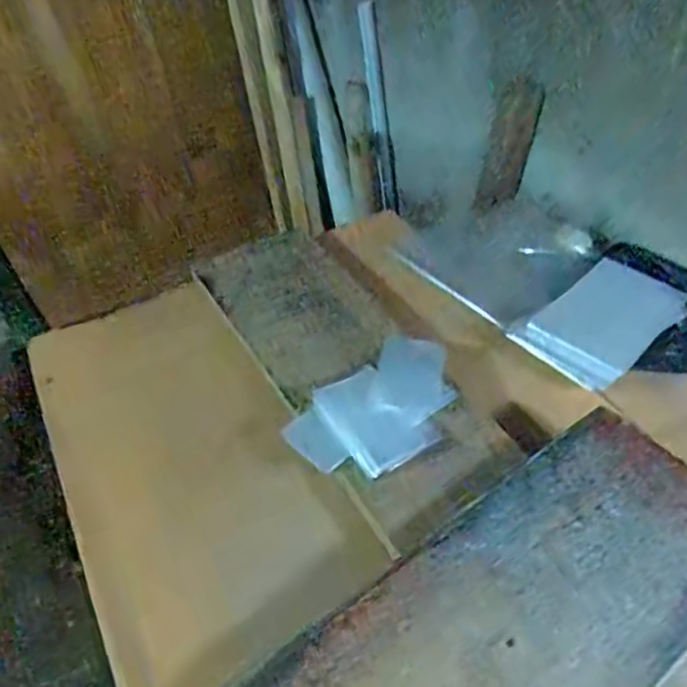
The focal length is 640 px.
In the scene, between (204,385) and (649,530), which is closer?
(649,530)

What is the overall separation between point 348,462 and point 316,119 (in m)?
1.09

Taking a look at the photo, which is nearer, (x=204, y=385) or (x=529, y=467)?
(x=529, y=467)

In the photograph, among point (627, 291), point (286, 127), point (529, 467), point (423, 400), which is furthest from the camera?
point (286, 127)

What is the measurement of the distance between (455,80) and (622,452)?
0.82 meters

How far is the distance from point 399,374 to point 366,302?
122mm

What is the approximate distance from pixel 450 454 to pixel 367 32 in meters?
0.93

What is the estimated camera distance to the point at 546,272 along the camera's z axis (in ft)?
2.69

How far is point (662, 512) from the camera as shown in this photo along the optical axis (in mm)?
514

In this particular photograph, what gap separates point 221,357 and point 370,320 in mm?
173

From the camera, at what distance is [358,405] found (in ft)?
2.05

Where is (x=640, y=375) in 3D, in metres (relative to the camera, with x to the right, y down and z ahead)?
(0.316, 0.034, 0.676)

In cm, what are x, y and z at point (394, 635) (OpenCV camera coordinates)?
(3.7, 21.4, 46.6)

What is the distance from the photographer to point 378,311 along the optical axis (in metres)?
0.74

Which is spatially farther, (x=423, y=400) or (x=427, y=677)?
(x=423, y=400)

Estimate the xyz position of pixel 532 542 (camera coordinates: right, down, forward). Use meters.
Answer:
(0.150, 0.158, 0.505)

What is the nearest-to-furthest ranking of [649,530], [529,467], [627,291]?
[649,530] → [529,467] → [627,291]

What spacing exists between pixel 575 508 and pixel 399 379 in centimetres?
21.0

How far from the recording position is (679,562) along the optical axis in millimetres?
486

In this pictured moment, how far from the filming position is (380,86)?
123.6 centimetres

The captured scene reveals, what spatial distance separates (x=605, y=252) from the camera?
80.9 cm

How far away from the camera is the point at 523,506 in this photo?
1.737ft

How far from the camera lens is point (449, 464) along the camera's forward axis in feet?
1.96
